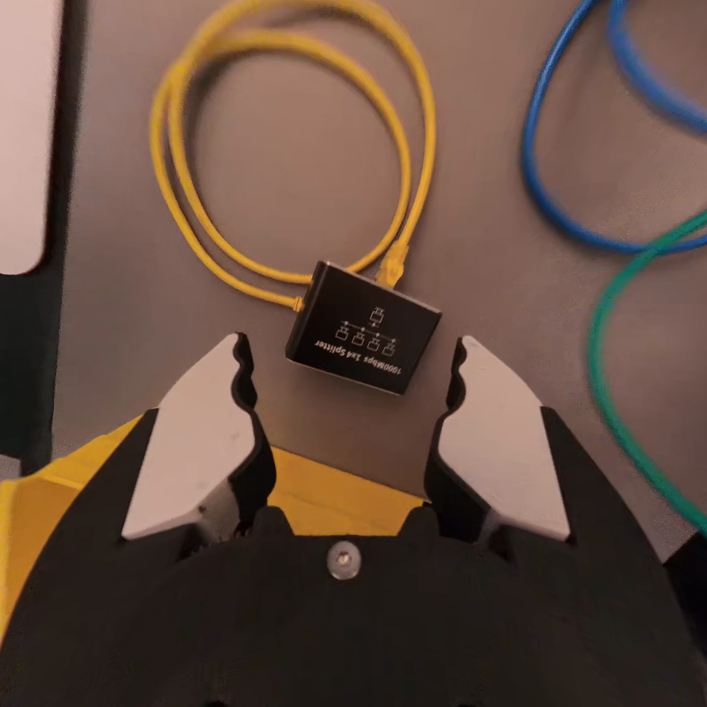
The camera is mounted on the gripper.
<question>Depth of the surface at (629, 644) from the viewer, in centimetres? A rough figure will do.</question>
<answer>4 cm</answer>
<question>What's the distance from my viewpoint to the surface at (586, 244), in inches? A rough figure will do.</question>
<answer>8 in</answer>
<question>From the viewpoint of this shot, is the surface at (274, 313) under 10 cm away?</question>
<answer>no</answer>
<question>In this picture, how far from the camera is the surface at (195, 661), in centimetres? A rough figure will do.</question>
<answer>4 cm</answer>
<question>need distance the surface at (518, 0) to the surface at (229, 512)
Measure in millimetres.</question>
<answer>275 mm</answer>
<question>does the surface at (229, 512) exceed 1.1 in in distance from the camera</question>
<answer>yes</answer>
